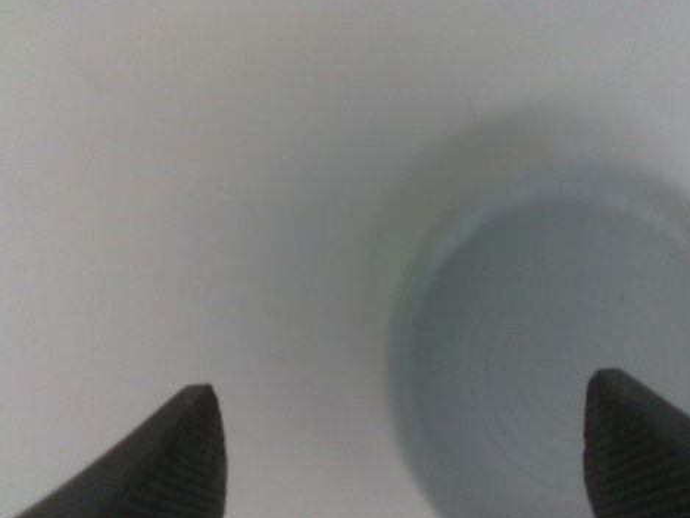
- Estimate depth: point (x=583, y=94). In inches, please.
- It's roughly 13.4 inches from the lens.
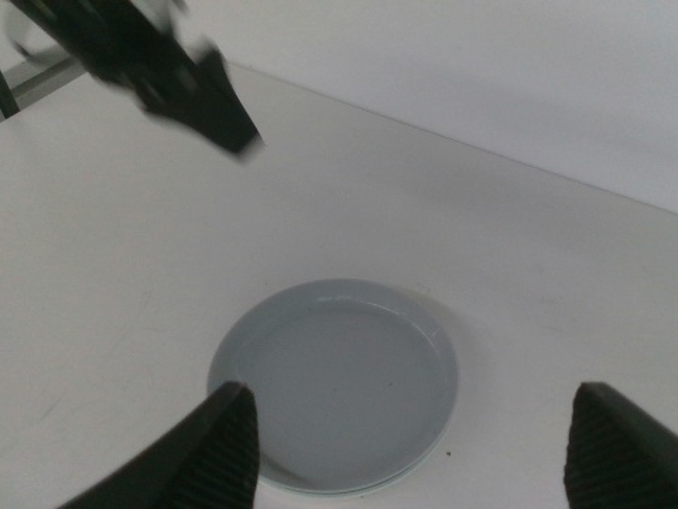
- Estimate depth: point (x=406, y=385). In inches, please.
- It's roughly 19.2 inches from the lens.
